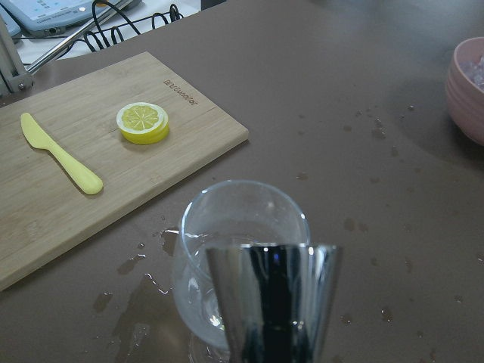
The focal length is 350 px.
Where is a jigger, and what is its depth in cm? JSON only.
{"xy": [274, 290], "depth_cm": 12.4}
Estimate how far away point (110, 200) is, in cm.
38.5
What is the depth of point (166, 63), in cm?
58.0
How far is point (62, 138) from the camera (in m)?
0.44
